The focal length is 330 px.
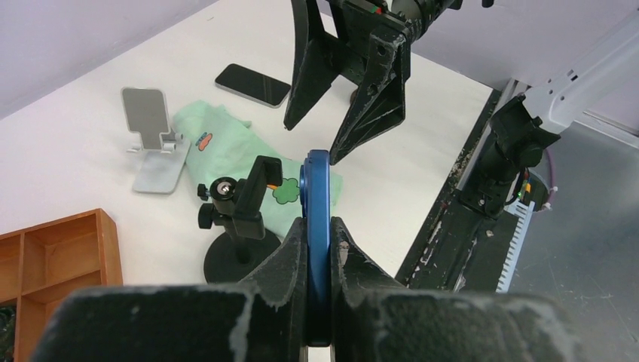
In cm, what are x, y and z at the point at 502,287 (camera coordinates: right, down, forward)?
(26.3, 15.5, 47.5)

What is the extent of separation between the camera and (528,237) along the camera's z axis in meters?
0.526

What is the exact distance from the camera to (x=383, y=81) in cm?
23.9

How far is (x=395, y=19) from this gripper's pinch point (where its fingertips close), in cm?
16.3

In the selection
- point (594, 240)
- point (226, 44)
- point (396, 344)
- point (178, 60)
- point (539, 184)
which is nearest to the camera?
point (396, 344)

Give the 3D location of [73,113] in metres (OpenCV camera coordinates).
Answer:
(-0.456, -0.125, 0.585)

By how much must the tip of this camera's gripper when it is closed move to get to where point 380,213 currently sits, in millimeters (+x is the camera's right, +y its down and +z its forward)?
(92, 31, 380)

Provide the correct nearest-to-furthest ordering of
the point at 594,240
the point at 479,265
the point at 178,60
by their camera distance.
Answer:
the point at 479,265 → the point at 594,240 → the point at 178,60

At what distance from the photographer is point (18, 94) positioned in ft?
1.890

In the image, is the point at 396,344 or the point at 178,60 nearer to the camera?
the point at 396,344

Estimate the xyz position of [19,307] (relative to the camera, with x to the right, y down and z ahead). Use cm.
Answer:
(-34.3, 14.0, 36.3)

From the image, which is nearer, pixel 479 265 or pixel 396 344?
pixel 396 344

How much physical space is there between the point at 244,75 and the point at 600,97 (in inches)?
23.27

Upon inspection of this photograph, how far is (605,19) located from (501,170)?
368mm

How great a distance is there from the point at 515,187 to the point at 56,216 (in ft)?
2.451

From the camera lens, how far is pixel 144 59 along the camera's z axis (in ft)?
2.238

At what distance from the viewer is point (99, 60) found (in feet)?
2.171

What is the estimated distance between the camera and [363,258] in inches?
3.74

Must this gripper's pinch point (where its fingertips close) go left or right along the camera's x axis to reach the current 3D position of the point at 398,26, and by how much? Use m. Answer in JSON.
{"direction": "right", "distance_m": 0.052}

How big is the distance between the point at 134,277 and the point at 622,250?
2.474 feet

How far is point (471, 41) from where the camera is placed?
0.760 metres

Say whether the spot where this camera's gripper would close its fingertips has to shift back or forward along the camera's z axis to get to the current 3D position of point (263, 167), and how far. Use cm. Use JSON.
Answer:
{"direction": "forward", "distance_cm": 15.3}

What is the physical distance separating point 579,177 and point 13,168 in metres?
0.983

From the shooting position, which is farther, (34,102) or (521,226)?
(34,102)

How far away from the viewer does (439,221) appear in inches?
20.90

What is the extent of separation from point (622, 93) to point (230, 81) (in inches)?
31.43

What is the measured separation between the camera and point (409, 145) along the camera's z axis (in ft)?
2.021
